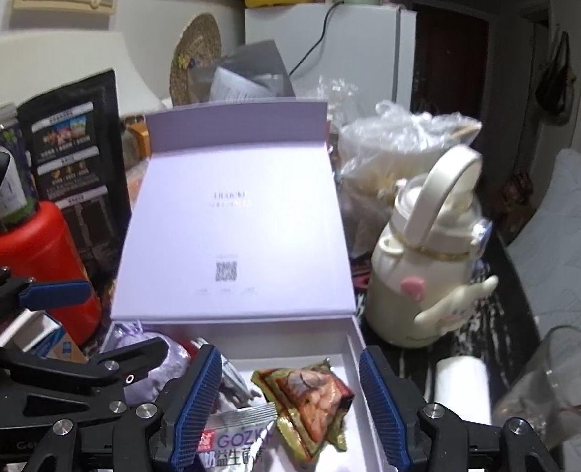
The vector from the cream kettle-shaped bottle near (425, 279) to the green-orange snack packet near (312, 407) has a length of 13.2 cm.
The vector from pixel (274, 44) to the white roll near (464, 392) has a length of 51.6 cm.
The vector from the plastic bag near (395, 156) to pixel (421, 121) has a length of 7.1 cm.
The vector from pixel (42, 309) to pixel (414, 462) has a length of 21.4 cm.
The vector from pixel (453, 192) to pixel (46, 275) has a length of 37.0 cm.
